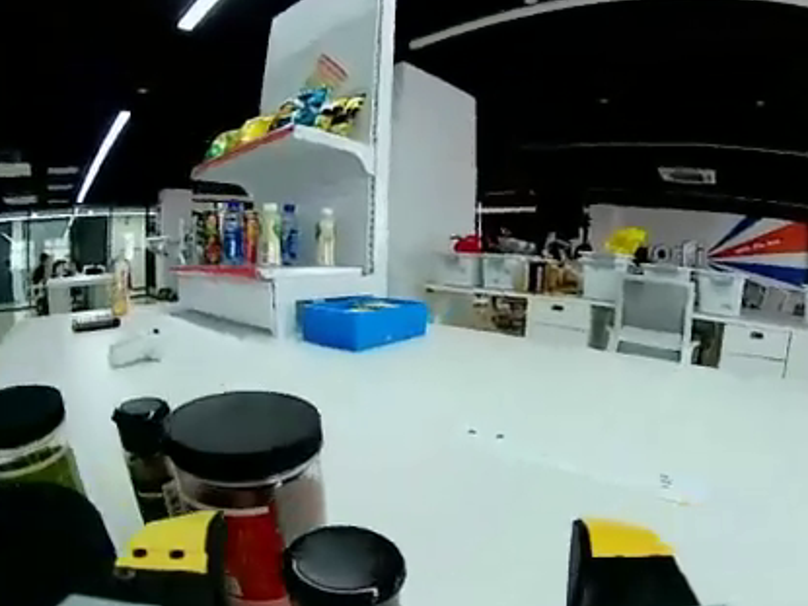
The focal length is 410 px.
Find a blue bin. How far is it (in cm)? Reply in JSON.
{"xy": [365, 322], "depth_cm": 87.8}
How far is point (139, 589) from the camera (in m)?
0.057
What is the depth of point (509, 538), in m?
0.273
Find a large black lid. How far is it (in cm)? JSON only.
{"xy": [234, 435], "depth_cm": 17.6}
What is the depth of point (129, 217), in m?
5.433
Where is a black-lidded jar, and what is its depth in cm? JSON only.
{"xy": [343, 568], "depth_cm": 11.3}
